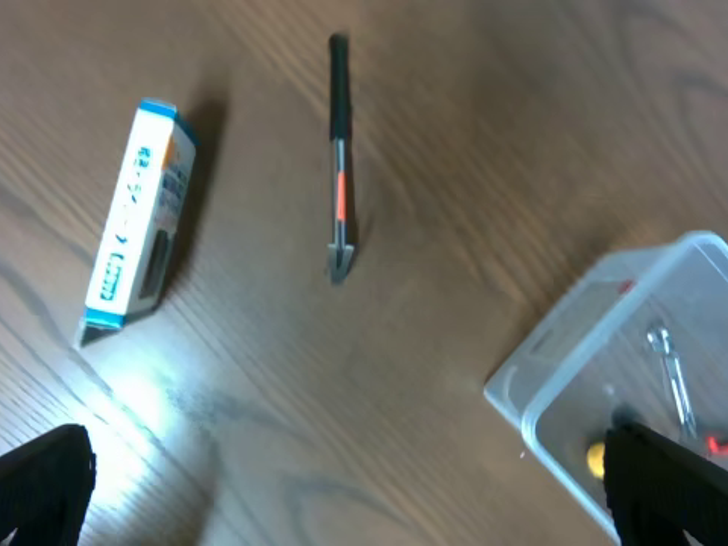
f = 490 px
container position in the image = x=564, y=328
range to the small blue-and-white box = 0.28 metres
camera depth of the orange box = not in view
